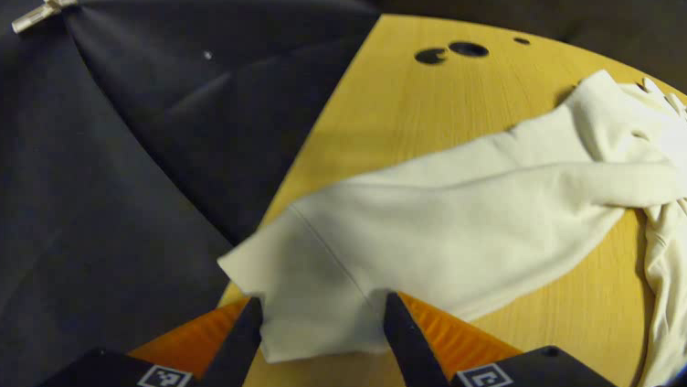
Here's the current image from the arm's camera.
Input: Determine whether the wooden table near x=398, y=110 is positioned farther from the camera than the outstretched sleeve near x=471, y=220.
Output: Yes.
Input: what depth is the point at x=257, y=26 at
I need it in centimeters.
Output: The depth is 37.7 cm.
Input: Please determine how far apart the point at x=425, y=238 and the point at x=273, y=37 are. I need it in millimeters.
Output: Estimated: 426 mm.
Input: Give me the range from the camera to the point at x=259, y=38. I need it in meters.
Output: Close to 0.394 m.
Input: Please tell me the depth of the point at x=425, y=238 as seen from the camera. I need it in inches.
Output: Somewhere near 6.3 in.
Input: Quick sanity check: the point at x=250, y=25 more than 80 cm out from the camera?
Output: No.
